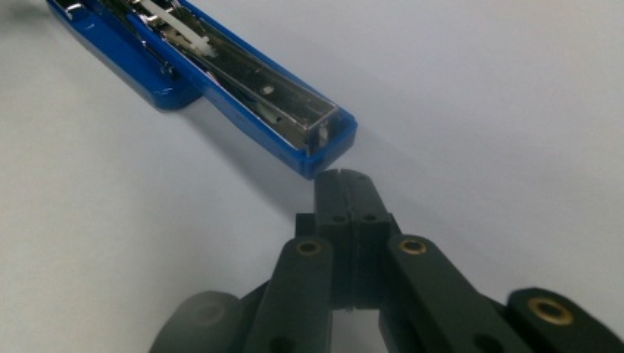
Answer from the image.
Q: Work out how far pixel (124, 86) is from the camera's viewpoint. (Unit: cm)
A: Estimated at 16.0 cm.
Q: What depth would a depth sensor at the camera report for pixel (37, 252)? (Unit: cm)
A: It's about 11.6 cm away.
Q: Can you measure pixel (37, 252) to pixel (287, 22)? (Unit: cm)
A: ~16.2 cm
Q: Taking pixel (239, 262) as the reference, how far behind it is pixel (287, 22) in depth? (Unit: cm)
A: Roughly 7.1 cm farther from the camera.
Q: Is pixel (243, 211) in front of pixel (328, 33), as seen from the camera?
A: Yes.
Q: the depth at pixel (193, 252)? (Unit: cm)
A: About 11.7 cm from the camera.
